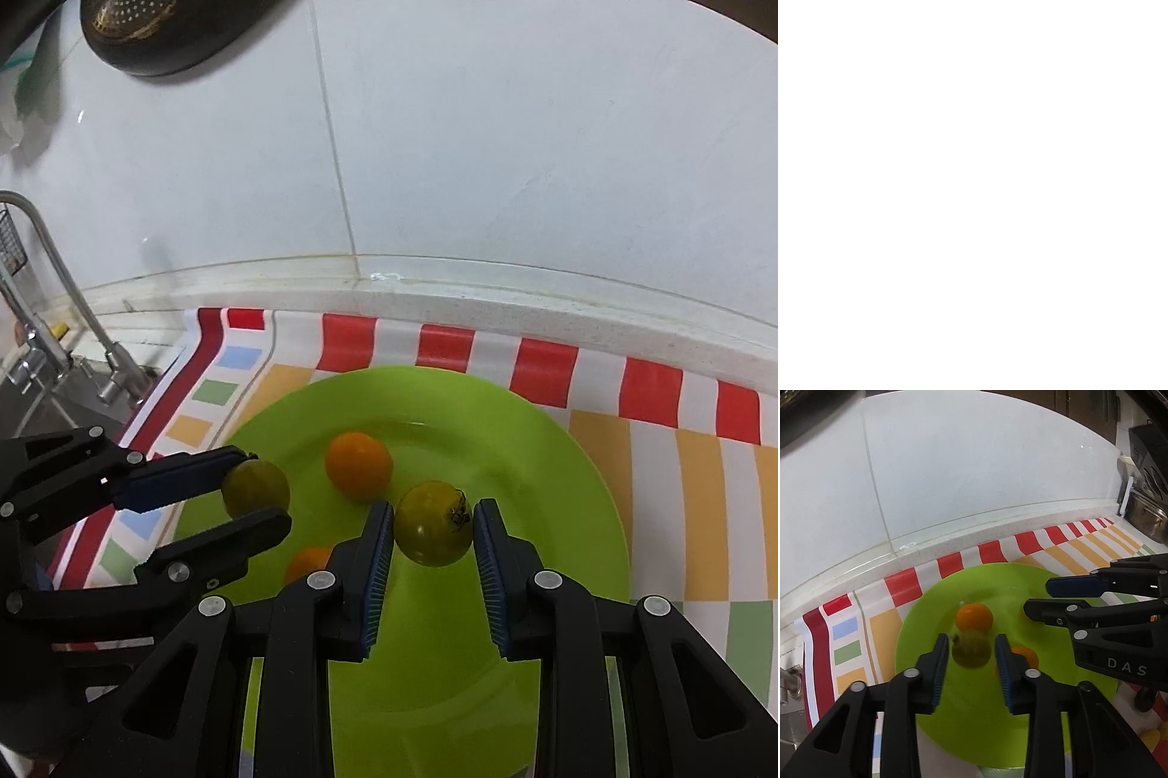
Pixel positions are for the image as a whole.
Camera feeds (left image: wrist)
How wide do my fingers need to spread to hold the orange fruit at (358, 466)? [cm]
3.4 cm
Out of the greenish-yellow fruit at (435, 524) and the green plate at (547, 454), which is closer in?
The greenish-yellow fruit
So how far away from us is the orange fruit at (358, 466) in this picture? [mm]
164 mm
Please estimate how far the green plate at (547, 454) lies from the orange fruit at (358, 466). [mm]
90 mm
